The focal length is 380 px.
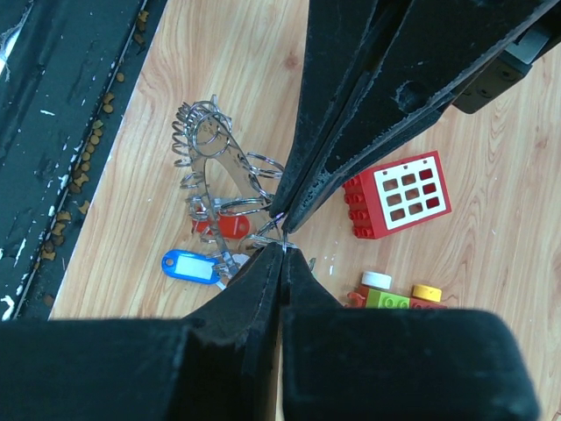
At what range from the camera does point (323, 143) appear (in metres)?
0.12

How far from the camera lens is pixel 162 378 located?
0.03 meters

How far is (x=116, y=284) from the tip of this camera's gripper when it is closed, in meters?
0.20

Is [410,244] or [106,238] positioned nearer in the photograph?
[106,238]

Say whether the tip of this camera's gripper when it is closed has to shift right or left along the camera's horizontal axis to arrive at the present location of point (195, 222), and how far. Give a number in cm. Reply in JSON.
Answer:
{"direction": "left", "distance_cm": 7.0}

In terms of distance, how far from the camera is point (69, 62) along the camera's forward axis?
287mm

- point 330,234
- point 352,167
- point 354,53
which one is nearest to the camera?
point 354,53

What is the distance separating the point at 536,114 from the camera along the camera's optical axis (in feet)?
1.53

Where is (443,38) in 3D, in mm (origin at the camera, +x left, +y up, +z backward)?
(-34, 36, -76)

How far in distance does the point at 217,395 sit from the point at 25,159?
28.8 cm

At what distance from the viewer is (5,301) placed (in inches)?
10.61

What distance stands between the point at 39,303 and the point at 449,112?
1.407ft

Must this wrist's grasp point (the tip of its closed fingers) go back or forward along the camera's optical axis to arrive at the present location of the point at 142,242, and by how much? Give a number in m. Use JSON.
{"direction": "forward", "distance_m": 0.151}

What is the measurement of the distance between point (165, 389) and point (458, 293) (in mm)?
437

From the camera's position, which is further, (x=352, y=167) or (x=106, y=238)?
(x=106, y=238)

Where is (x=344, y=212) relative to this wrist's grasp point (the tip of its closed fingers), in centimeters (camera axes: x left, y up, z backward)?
(-6.2, 1.5, -21.4)

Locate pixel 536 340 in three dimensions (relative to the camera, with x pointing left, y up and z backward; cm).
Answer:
(-32.0, -16.3, -45.2)

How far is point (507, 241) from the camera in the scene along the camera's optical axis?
440 mm

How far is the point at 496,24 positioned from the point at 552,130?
0.53 metres

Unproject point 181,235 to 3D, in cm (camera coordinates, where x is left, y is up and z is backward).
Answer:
(8.0, -2.0, -31.1)

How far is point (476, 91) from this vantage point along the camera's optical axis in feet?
0.40

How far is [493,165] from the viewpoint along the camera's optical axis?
43.6 cm

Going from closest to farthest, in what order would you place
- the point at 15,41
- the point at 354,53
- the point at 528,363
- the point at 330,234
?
the point at 354,53, the point at 15,41, the point at 330,234, the point at 528,363

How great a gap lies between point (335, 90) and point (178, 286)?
9.68 inches

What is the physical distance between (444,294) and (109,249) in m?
0.34

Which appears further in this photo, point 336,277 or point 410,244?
point 410,244

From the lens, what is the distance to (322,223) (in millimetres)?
354
